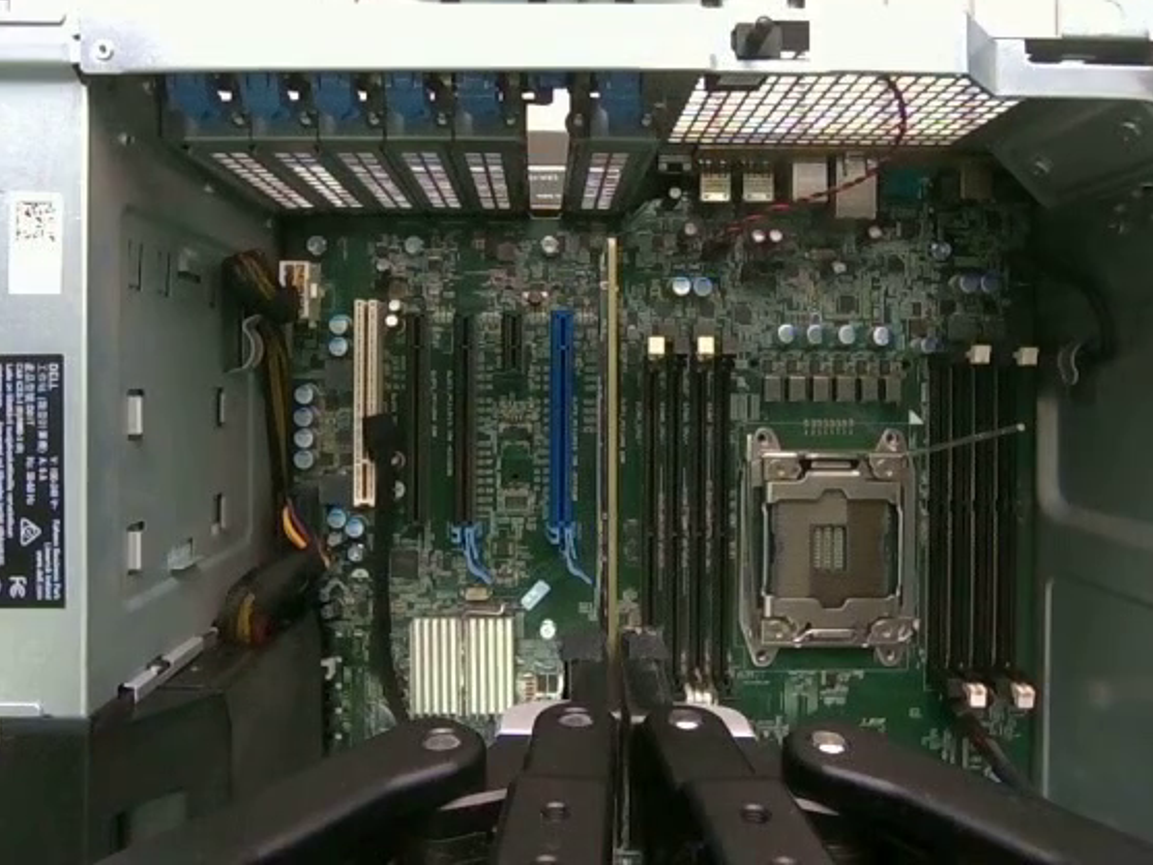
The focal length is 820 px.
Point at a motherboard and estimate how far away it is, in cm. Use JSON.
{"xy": [711, 419], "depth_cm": 35.0}
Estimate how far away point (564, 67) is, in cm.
20.2
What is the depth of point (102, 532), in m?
0.212
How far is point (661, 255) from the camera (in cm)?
35.2
